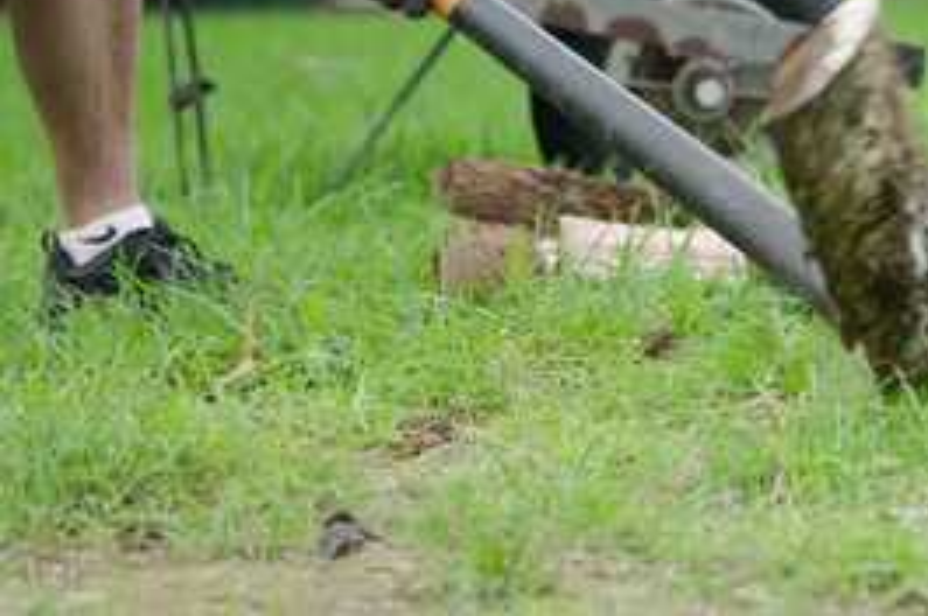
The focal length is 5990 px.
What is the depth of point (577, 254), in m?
6.64
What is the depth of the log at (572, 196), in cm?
721.5
